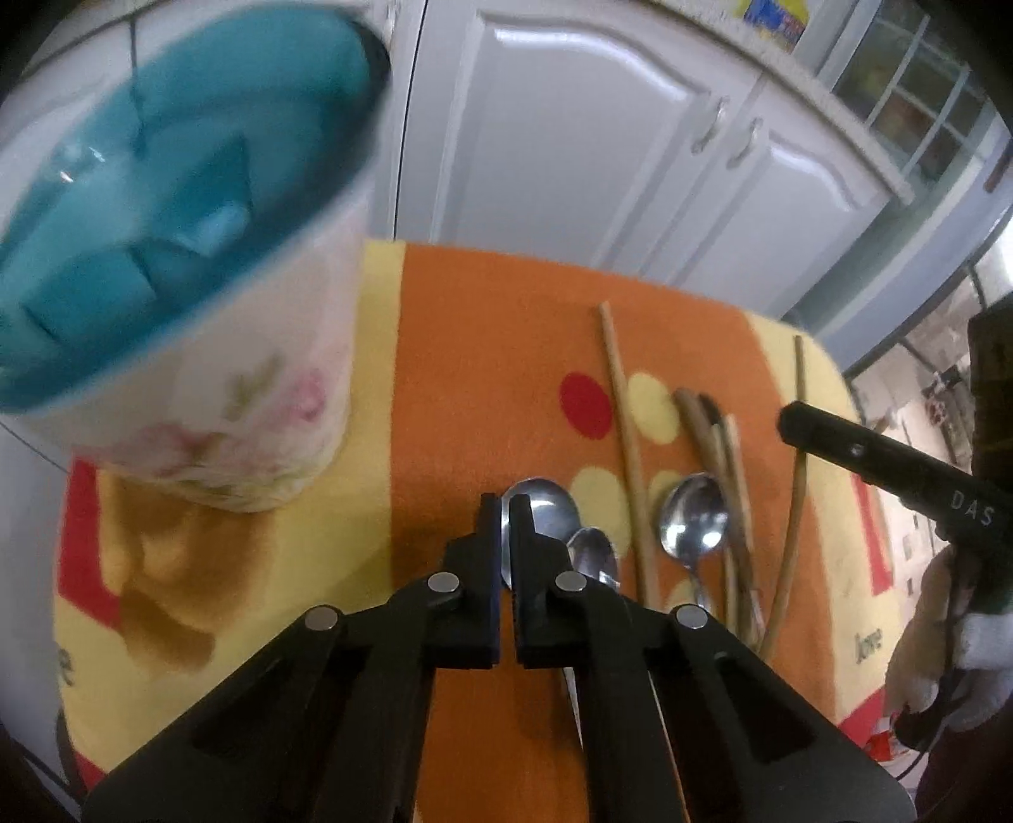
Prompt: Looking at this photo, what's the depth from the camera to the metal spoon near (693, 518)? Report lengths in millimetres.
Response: 150

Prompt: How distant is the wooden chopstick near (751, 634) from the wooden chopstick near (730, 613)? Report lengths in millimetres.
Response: 18

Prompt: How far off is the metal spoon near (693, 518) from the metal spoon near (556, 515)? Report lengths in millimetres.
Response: 62

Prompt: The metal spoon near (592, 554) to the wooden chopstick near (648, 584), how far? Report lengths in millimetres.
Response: 37

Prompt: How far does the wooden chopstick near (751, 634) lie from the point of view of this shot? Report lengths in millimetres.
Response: 140

